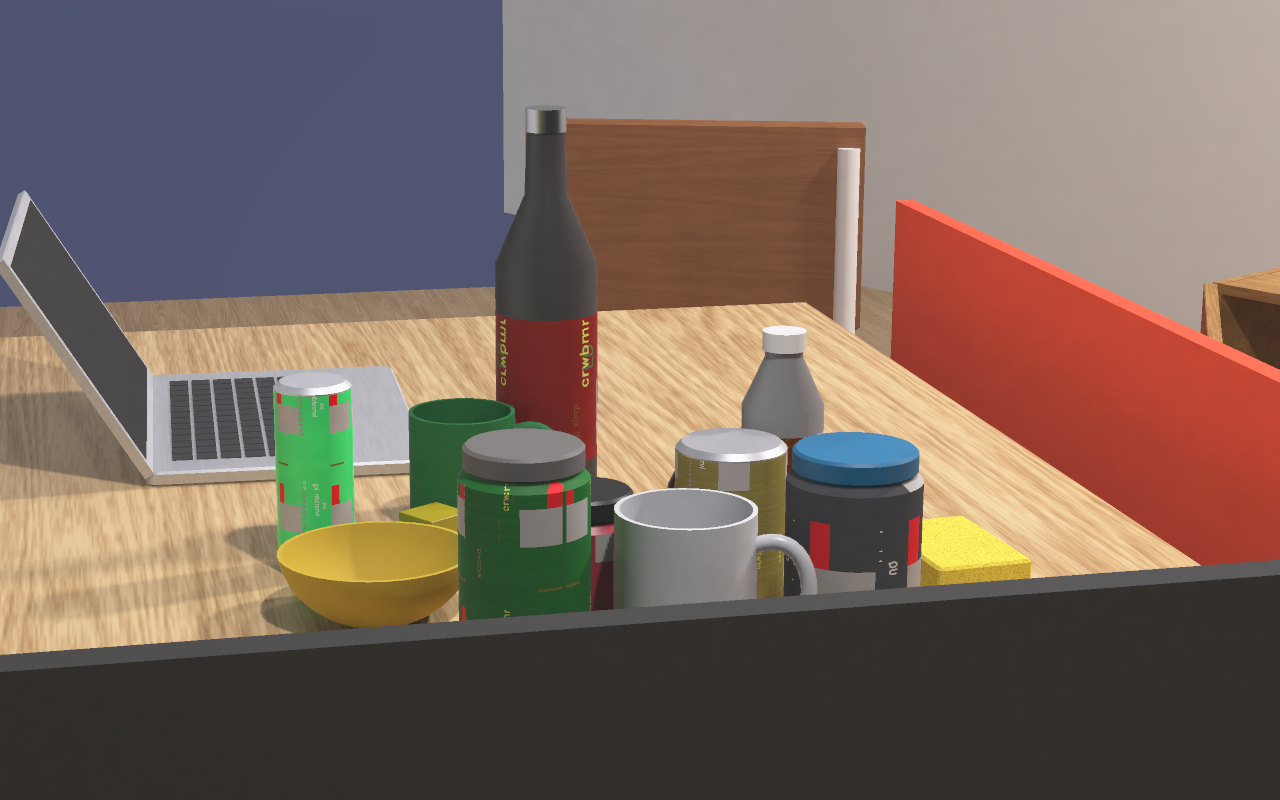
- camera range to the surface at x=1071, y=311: 2.09 m.
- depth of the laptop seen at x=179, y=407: 2.00 m.
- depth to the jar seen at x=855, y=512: 1.42 m.
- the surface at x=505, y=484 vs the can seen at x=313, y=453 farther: The can seen at x=313, y=453.
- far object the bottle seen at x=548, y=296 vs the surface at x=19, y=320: The surface at x=19, y=320.
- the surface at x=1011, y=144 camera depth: 5.73 m.
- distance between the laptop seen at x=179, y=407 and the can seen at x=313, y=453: 0.46 m.
